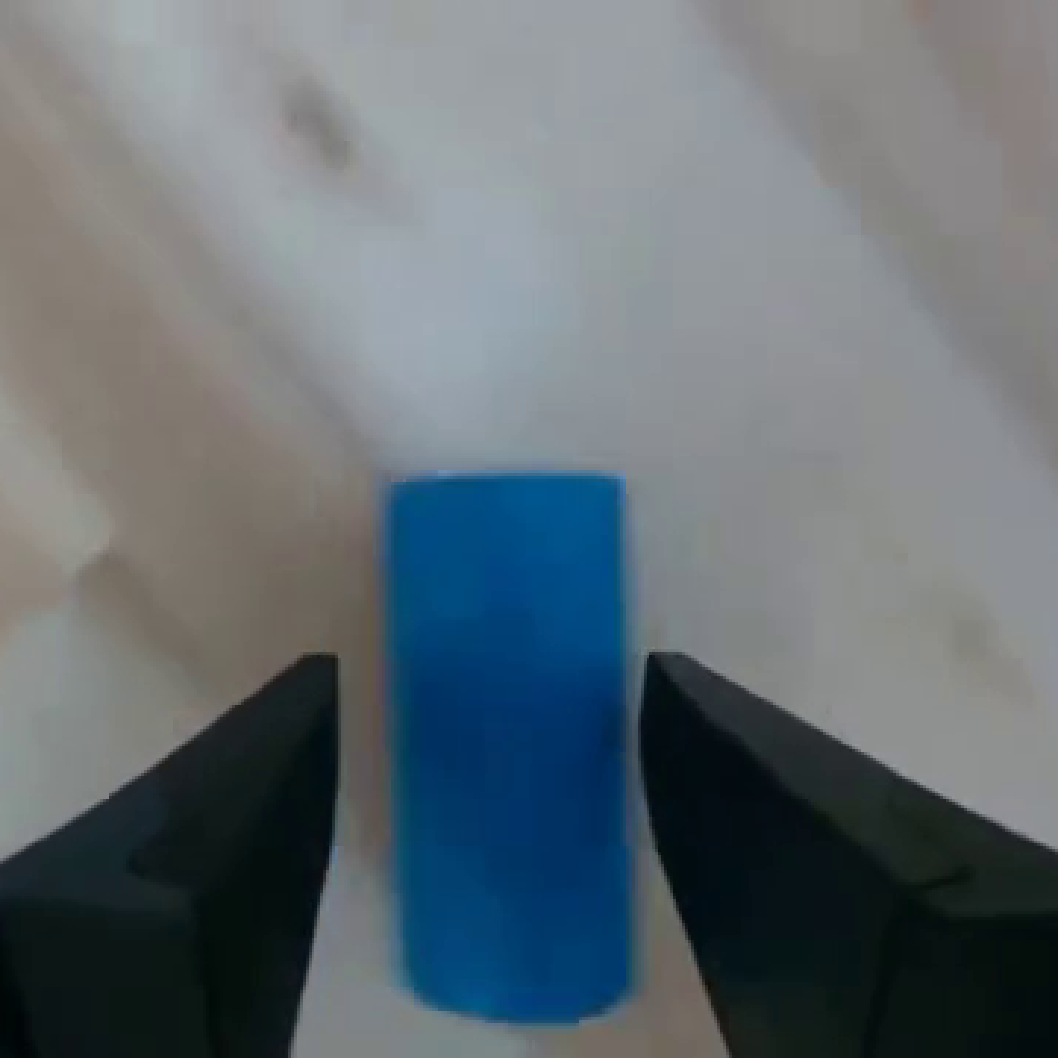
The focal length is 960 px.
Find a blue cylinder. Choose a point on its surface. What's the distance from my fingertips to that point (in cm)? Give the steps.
Where the fingertips would meet: pixel (495, 700), depth ≈ 10.9 cm
Blue cylinder: pixel (506, 733), depth ≈ 10.5 cm
Ahead = object depth - fingertip depth = 10.5 - 10.9 = -0.4 cm
Right of the fingertips ≈ 0.1 cm
Down from the fingertips ≈ 0.3 cm
Distance = √(ahead² + right² + down²) = √((-0.4)² + 0.1² + 0.3²) = 0.5 cm
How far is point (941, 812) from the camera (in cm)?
6.9
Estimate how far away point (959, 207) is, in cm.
13.4
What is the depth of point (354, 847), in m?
0.130
